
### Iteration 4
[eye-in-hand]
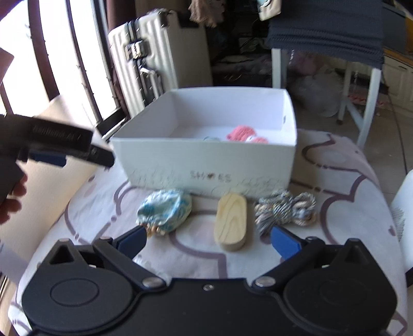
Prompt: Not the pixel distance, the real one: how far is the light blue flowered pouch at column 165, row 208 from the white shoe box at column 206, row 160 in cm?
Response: 9.9 centimeters

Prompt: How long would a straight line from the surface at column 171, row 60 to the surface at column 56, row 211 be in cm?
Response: 51.2 centimeters

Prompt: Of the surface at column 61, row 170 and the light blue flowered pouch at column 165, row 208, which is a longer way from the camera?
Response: the surface at column 61, row 170


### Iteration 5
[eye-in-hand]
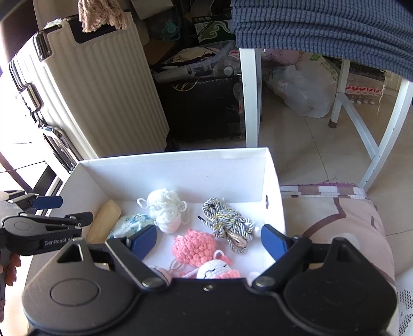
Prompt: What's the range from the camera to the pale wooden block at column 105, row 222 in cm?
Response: 28.8 centimeters

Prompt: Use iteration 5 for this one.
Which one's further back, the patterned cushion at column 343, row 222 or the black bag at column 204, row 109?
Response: the black bag

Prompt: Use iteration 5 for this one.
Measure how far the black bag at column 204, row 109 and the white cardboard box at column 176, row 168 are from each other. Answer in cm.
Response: 39.8 centimeters

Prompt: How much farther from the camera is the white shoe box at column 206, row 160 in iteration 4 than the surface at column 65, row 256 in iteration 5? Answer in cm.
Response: 21.0 centimeters

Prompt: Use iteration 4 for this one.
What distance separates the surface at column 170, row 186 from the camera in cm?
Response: 33.8 centimeters

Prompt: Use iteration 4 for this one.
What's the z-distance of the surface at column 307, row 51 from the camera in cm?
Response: 40.5 centimeters

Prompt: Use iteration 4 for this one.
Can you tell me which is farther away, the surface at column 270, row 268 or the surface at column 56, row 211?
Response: the surface at column 56, row 211

